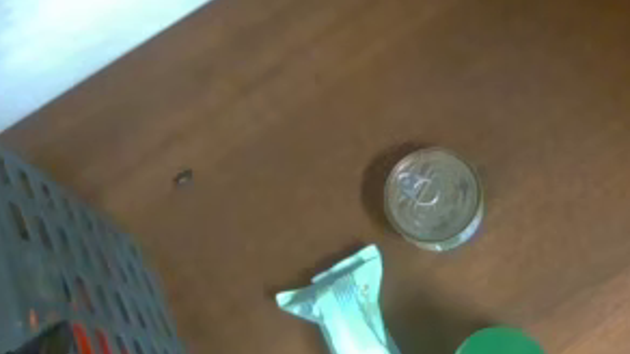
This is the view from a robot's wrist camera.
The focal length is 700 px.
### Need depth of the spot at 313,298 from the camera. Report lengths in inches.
21.0 inches, roughly.

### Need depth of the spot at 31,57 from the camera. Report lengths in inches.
25.5 inches, roughly.

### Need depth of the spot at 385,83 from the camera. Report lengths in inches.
24.0 inches, roughly.

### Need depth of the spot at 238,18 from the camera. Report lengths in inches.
26.5 inches, roughly.

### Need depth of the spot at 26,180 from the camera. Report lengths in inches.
16.9 inches, roughly.

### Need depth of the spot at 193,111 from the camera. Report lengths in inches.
25.7 inches, roughly.

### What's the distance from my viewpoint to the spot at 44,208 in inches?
It's about 16.8 inches away.

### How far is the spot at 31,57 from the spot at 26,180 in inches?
I get 10.1 inches.

